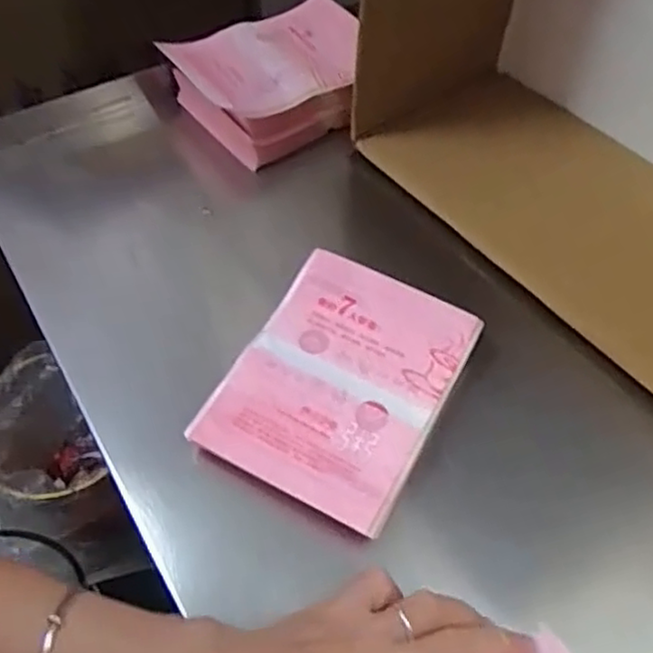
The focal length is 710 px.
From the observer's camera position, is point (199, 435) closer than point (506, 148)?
Yes

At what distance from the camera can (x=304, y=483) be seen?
404mm

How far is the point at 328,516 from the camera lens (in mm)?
396

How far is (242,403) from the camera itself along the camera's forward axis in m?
0.434

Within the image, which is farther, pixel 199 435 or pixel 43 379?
pixel 43 379

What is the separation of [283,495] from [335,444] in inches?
1.69

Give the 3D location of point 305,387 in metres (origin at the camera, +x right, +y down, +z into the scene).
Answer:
(-0.013, 0.037, 0.438)

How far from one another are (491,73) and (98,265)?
46.1 centimetres

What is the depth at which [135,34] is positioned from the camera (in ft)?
2.667

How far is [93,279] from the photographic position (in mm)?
804

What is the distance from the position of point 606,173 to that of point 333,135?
0.221 metres

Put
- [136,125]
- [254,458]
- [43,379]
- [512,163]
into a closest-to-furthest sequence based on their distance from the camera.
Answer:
[254,458] → [512,163] → [136,125] → [43,379]

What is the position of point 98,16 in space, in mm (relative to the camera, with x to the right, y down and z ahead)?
(-252, -343, 769)

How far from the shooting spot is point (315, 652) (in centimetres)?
34.3

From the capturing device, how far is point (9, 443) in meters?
0.921

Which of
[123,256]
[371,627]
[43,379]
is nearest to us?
[371,627]

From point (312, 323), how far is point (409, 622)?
0.194m

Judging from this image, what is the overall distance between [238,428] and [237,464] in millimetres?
26

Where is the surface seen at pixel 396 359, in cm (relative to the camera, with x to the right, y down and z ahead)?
(4.5, 2.2, 46.1)

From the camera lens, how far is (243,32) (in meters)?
0.616

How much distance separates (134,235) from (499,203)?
39.2 centimetres

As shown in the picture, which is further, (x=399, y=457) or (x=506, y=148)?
(x=506, y=148)

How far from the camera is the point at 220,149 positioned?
2.080ft
